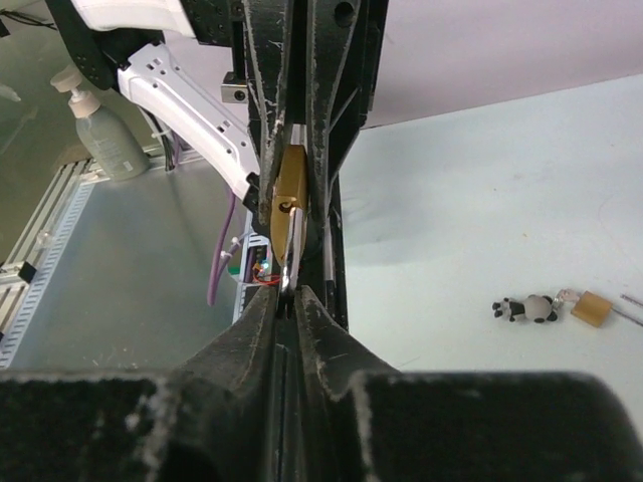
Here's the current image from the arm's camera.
**What's the range from the camera to the spot at (402, 292) in millimeters? Reply in plain English.**
It's roughly 519 mm from the lens.

**From the camera, how far is the spot at (621, 74) in millimeters? Reply in plain English.**
Its depth is about 746 mm.

**Order the spot at (634, 86) and the spot at (494, 343) by distance to the camera: which is closest? Reply in plain English.**
the spot at (494, 343)

**Which of the spot at (218, 32) and the spot at (340, 365) is the camera farther from? Reply in plain English.**
the spot at (218, 32)

**So how far away from us is the spot at (281, 32) in this picture in millimeters? Reply in plain English.**
164 mm or so.

